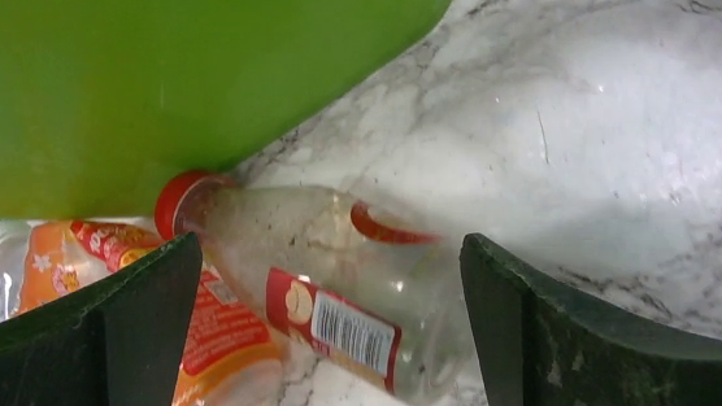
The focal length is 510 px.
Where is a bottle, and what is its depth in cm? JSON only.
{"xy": [362, 287], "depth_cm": 16.5}
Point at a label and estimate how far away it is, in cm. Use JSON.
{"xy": [320, 319], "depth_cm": 17.1}
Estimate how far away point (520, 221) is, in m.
0.19
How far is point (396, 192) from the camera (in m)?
0.22
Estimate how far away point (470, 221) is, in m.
0.20
